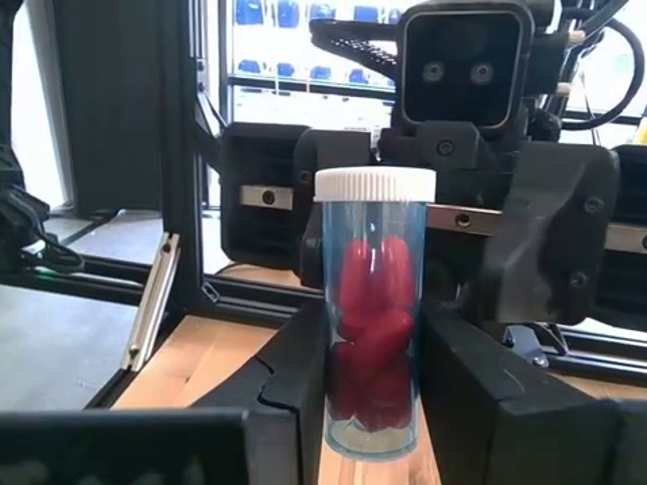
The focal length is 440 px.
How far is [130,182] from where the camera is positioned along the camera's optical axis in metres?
3.059

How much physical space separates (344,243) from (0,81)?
0.576 meters

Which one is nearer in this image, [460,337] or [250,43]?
[460,337]

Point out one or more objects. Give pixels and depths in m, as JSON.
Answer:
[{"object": "pale blue bottle", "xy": [374, 313], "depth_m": 0.092}]

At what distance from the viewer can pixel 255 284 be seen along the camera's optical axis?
0.581 m

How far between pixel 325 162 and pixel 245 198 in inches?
1.43

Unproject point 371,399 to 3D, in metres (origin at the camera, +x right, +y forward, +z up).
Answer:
(0.010, 0.092, -0.033)

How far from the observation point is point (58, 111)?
2.859 m

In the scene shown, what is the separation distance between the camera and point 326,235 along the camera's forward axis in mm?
97

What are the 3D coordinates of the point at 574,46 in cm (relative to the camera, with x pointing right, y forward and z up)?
(9.2, 15.8, 7.2)

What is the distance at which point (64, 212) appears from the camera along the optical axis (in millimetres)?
3097

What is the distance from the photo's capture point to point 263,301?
568mm

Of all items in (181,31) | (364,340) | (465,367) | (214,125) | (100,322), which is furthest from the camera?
(100,322)

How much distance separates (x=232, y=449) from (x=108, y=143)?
3.312m

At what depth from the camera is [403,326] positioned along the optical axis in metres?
0.093

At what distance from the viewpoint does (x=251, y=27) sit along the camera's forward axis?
3.330 metres

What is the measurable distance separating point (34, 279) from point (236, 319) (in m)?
0.277

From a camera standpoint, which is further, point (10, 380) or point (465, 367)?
point (10, 380)
